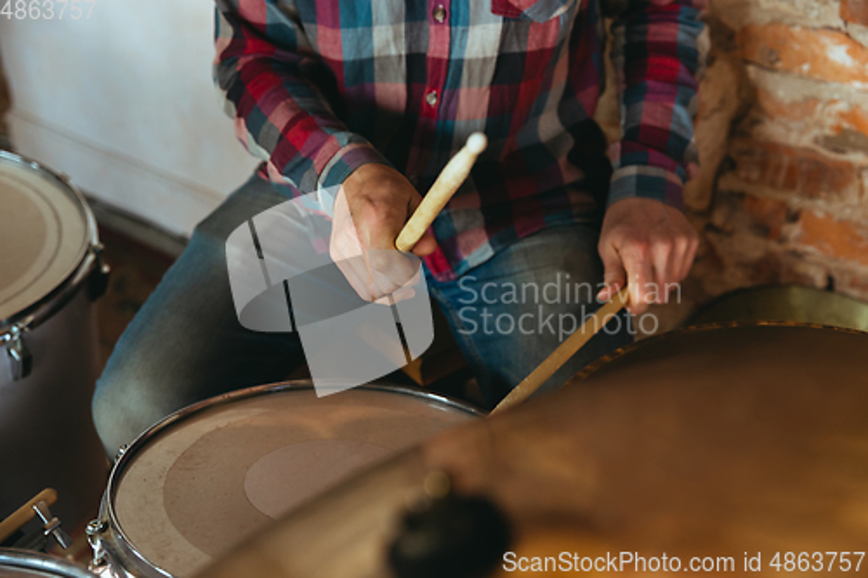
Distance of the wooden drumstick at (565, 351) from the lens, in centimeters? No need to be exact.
103 cm
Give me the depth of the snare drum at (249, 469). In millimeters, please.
1005 mm
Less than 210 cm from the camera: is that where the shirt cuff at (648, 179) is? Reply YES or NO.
YES
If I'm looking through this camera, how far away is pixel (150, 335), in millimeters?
1187 mm
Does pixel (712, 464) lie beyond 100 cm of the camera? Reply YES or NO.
NO
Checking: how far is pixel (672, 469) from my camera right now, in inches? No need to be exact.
28 in
